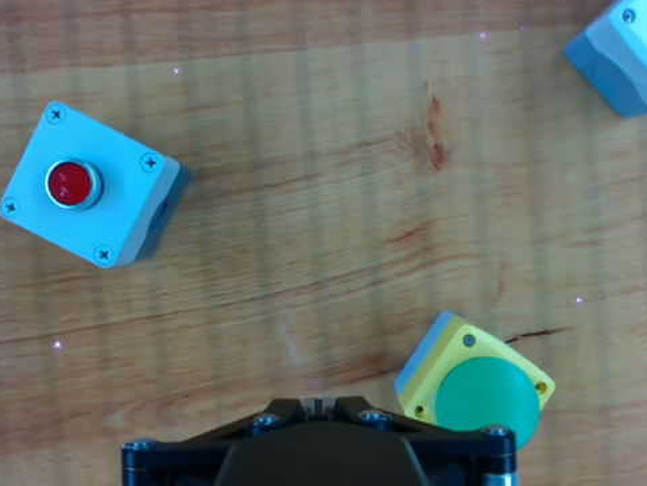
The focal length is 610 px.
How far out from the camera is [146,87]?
435 millimetres

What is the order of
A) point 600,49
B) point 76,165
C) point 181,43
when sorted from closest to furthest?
point 76,165 → point 600,49 → point 181,43

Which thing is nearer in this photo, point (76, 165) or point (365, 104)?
point (76, 165)

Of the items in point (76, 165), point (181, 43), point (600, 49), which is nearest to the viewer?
point (76, 165)

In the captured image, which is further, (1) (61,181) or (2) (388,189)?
(2) (388,189)

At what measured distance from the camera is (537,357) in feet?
1.46

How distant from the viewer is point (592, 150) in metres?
0.44

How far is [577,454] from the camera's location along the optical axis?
448 mm

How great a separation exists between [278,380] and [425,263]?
0.14 meters

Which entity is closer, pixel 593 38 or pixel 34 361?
pixel 593 38

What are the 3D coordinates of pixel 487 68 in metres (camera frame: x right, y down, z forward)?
(0.117, -0.124, 0.436)

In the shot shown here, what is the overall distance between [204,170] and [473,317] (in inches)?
8.76

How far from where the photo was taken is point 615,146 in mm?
439

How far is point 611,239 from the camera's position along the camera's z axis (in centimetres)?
44.2

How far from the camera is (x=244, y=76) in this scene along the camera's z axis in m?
0.43

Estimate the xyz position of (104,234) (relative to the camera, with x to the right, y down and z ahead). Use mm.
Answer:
(-127, -5, 355)

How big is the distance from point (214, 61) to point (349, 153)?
115mm

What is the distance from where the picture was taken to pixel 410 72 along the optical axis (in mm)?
436

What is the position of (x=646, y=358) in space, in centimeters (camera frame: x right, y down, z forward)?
(23.6, 8.4, 44.5)

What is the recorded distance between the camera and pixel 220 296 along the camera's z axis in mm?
441

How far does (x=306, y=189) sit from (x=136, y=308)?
150 mm

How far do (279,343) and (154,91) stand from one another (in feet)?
0.66

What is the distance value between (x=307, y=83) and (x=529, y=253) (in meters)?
0.20
